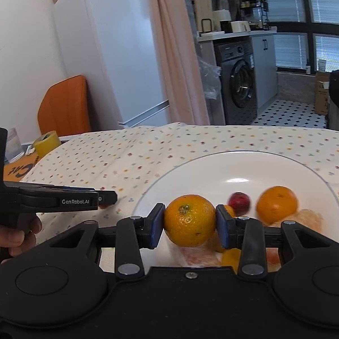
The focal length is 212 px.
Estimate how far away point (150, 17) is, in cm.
94.4
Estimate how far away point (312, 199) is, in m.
0.187
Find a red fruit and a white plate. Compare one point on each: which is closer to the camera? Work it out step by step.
Red fruit: at (239, 199), depth ≈ 21.7 cm
White plate: at (214, 166), depth ≈ 25.7 cm
Comparison: 21.7 < 25.7
Answer: red fruit
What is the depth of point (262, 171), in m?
0.241
